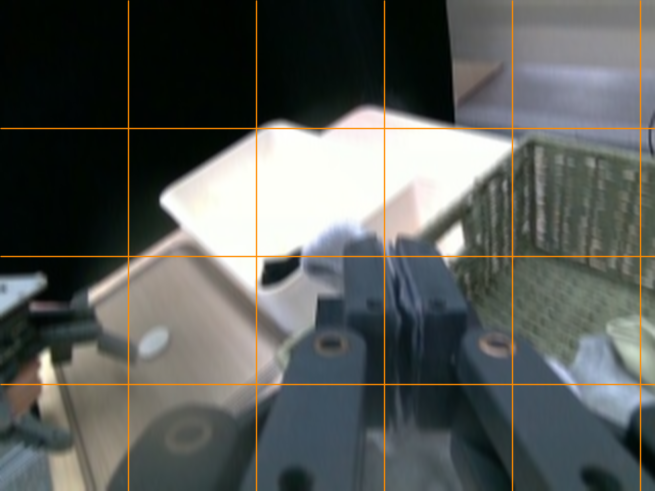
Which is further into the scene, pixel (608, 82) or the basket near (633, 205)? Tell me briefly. My answer is pixel (608, 82).
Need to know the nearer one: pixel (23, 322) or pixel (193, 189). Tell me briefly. Pixel (23, 322) is nearer.
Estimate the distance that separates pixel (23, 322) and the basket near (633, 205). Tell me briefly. Roughly 498 millimetres in a straight line.
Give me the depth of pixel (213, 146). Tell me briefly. Depth: 1452 millimetres.
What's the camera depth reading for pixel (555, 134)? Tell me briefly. I'd say 1565 millimetres.
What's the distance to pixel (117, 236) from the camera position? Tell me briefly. The camera is 1371 millimetres from pixel (117, 236).
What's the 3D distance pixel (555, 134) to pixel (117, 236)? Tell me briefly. They're about 1520 millimetres apart.
